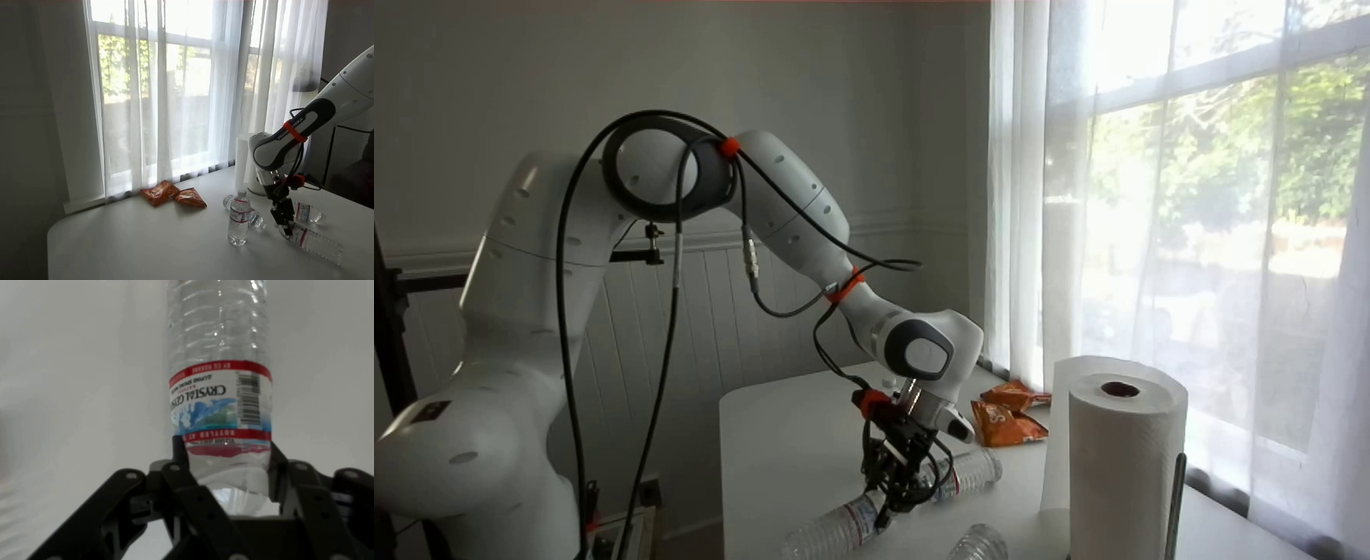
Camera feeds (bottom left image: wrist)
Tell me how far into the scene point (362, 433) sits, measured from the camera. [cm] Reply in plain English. Looking through the camera, point (362, 433) is about 23.3 centimeters away.
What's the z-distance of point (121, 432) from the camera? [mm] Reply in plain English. Along the camera's viewing axis, point (121, 432) is 203 millimeters out.
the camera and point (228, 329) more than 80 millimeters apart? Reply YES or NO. YES.
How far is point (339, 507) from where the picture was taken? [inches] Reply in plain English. From where the picture was taken, point (339, 507) is about 4.7 inches away.
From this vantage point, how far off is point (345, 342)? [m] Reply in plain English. Point (345, 342) is at a depth of 0.248 meters.
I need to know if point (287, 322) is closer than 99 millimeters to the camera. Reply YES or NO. NO.
